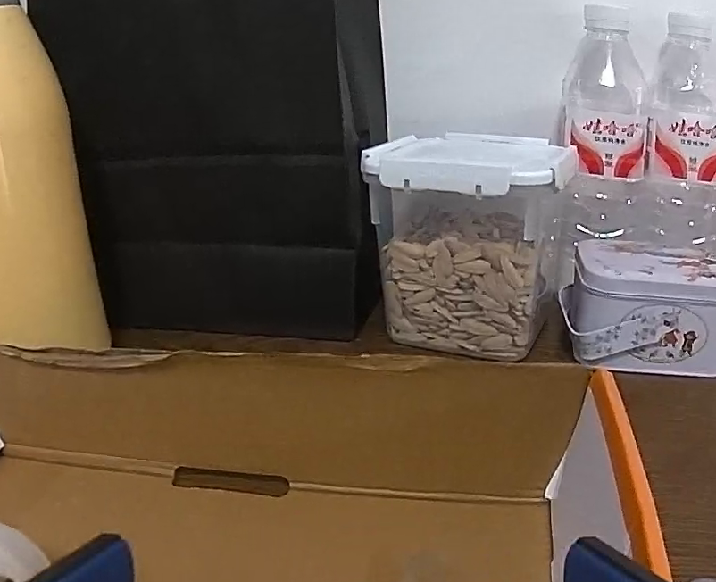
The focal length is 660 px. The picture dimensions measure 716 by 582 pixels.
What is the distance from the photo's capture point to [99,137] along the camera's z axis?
0.458 m

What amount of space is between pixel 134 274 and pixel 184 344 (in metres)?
0.069

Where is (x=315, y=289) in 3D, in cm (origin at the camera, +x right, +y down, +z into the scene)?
(-2.8, -0.1, 44.3)

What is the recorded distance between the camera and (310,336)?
0.456m

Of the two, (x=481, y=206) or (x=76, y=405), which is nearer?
(x=76, y=405)

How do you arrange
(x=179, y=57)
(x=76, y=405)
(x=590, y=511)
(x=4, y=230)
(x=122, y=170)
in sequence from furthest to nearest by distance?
(x=122, y=170) > (x=179, y=57) > (x=4, y=230) > (x=76, y=405) > (x=590, y=511)

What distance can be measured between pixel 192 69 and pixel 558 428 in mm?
322

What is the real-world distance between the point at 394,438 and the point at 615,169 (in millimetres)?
265

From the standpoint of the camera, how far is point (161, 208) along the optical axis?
0.459 metres

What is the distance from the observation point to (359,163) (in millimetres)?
423

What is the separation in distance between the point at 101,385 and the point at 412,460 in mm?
150

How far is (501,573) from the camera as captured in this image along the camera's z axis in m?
0.240

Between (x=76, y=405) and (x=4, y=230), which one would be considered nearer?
(x=76, y=405)

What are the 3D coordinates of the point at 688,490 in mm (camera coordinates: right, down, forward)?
(160, 91, 280)

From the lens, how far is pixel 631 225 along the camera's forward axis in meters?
0.437

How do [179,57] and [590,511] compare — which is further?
[179,57]

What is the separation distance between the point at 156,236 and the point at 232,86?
4.90 inches

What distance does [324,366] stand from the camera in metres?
0.272

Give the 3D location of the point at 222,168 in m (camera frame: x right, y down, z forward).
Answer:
(-0.089, -0.083, 0.435)

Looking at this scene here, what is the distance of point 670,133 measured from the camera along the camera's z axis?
16.35 inches

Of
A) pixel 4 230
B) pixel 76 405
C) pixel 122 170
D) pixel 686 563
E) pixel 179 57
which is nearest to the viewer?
pixel 686 563

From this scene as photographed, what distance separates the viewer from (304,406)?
28.1cm

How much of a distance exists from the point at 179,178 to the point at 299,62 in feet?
0.394
